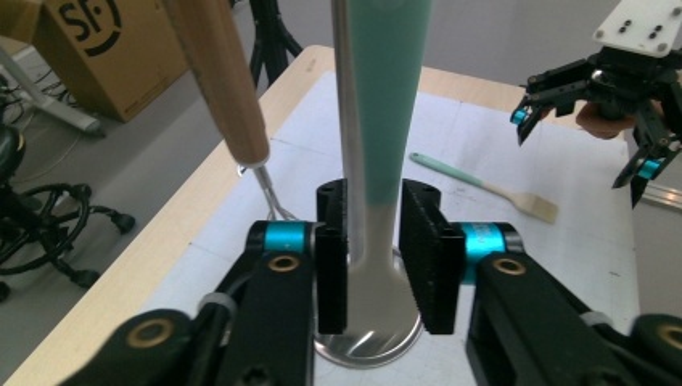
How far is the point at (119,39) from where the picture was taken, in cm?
approx. 138.6 centimetres
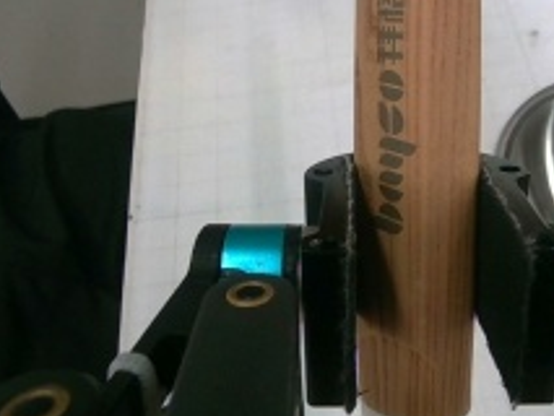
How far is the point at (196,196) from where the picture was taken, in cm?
approx. 33.2 centimetres
